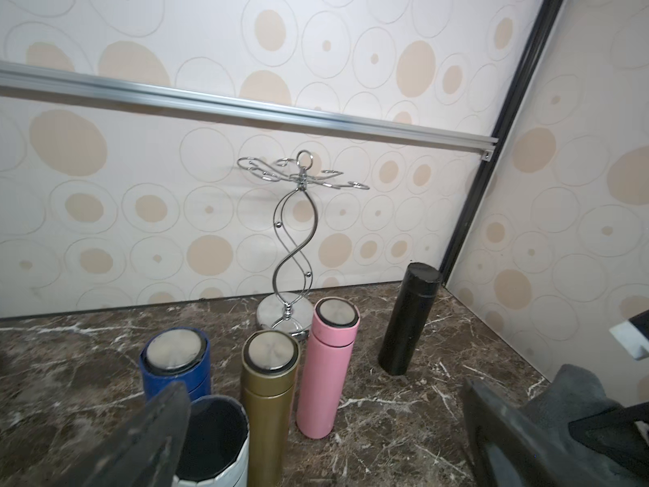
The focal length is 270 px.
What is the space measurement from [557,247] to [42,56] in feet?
3.503

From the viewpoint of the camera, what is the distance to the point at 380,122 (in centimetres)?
61.6

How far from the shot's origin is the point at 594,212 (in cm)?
59.1

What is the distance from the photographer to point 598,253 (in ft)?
1.938

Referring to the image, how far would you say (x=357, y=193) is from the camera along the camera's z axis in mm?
724

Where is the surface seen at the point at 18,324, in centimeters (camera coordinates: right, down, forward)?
(-59.3, 14.6, 52.4)

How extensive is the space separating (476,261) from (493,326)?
188 mm

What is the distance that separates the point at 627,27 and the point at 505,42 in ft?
0.692

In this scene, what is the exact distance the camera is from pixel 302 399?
415 millimetres

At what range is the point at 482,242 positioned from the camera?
0.849 m

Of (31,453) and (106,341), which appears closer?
(31,453)

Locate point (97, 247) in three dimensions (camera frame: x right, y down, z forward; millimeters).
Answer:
(-470, 8, 561)

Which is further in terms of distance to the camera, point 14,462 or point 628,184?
point 628,184

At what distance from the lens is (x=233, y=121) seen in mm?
546

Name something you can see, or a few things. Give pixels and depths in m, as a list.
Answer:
- black thermos [412, 325]: 0.512 m

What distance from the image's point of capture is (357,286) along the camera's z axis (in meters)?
0.816

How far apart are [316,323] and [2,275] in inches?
25.05

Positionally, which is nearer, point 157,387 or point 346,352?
point 157,387
